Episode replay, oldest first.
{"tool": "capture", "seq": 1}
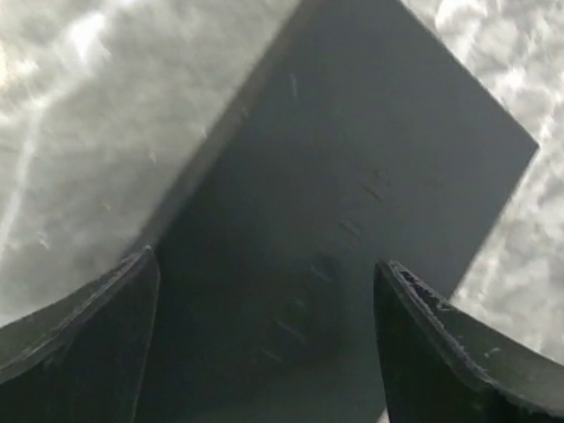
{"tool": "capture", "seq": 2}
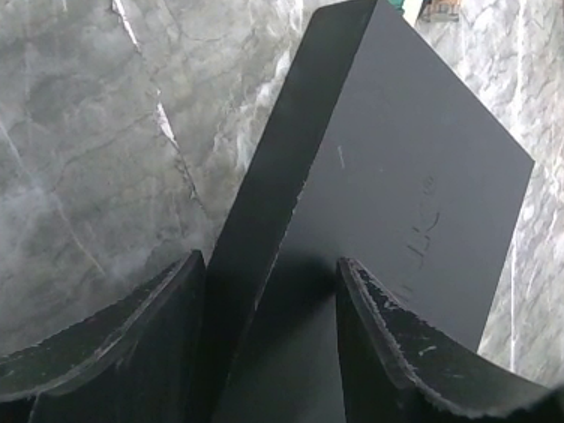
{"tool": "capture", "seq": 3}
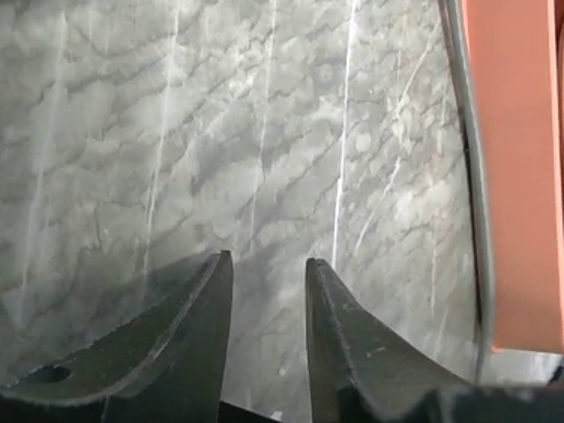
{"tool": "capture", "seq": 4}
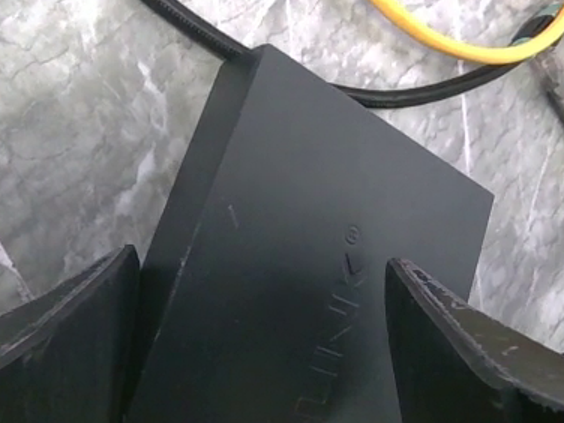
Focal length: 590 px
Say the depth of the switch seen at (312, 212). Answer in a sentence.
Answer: The distance from the camera to the switch seen at (312, 212) comes out to 0.157 metres.
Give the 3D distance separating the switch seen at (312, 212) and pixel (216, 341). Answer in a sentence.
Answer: distance from the switch seen at (312, 212) to pixel (216, 341) is roughly 0.042 metres
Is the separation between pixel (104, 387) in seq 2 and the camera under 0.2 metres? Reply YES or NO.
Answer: YES
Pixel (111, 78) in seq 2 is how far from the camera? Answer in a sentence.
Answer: Relative to the camera, pixel (111, 78) in seq 2 sits at a depth of 0.136 metres.
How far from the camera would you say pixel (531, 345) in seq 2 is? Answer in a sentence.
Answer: Pixel (531, 345) in seq 2 appears at a camera distance of 0.278 metres.
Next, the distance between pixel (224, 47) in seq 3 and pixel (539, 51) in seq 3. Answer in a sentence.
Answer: distance from pixel (224, 47) in seq 3 to pixel (539, 51) in seq 3 is roughly 0.159 metres
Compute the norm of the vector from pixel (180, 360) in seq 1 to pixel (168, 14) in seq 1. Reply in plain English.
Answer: Straight-line distance, pixel (180, 360) in seq 1 to pixel (168, 14) in seq 1: 0.105 metres.
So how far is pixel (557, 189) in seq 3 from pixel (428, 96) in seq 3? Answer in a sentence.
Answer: The real-world distance between pixel (557, 189) in seq 3 and pixel (428, 96) in seq 3 is approximately 0.075 metres.
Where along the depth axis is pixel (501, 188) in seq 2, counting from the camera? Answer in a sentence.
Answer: The distance between the lens and pixel (501, 188) in seq 2 is 0.204 metres.
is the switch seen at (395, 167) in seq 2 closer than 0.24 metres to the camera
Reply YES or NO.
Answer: YES
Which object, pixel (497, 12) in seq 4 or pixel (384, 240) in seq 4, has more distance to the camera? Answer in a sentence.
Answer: Comparing pixel (384, 240) in seq 4 and pixel (497, 12) in seq 4, the more distant object is pixel (497, 12) in seq 4.
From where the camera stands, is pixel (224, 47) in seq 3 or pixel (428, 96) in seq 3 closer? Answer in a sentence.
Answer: Depth-wise, of pixel (224, 47) in seq 3 and pixel (428, 96) in seq 3, the nearer is pixel (224, 47) in seq 3.
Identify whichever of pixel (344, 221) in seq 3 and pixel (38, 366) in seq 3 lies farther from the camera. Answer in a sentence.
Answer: Out of pixel (344, 221) in seq 3 and pixel (38, 366) in seq 3, the one further from the camera is pixel (344, 221) in seq 3.
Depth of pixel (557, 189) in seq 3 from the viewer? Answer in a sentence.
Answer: The picture puts pixel (557, 189) in seq 3 at a depth of 0.261 metres.
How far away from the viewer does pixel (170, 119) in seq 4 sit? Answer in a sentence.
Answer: The camera sees pixel (170, 119) in seq 4 at a depth of 0.162 metres.
